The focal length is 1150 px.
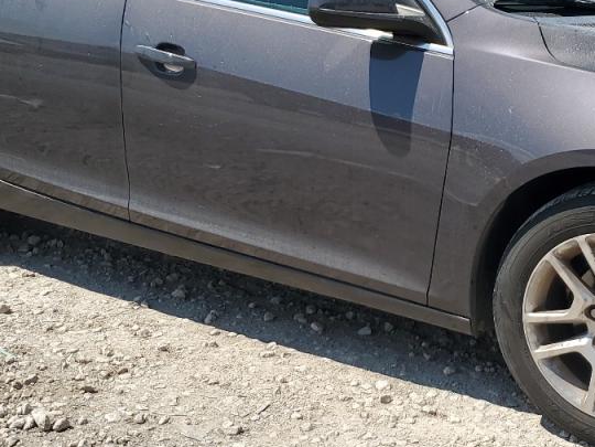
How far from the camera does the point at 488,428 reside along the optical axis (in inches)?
137

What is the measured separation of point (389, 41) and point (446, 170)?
1.43 feet

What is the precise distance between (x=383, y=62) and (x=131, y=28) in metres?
0.96

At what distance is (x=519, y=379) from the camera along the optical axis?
3387 mm

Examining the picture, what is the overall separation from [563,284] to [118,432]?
138 cm

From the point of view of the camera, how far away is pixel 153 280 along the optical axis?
4.66m

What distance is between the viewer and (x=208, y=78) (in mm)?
3742

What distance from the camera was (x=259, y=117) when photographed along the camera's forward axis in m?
3.65

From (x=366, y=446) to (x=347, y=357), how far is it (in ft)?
1.97

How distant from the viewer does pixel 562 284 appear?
3249 mm

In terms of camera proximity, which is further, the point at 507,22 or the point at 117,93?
the point at 117,93

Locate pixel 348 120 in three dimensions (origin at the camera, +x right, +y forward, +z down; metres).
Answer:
(0.15, 3.46, -0.31)

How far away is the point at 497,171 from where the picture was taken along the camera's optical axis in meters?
3.22

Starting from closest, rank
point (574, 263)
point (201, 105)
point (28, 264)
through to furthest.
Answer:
point (574, 263) < point (201, 105) < point (28, 264)

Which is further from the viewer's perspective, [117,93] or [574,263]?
[117,93]

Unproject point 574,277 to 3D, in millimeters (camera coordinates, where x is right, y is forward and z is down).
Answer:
(775, 3179, 152)

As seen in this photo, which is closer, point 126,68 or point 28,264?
point 126,68

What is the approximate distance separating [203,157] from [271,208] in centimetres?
30

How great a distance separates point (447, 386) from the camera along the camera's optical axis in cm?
375

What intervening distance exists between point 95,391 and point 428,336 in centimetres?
115

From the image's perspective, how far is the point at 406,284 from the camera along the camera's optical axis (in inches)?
138

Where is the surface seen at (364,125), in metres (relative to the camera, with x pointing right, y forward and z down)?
(0.20, 3.43, -0.29)

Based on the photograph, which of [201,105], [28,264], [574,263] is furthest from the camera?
[28,264]
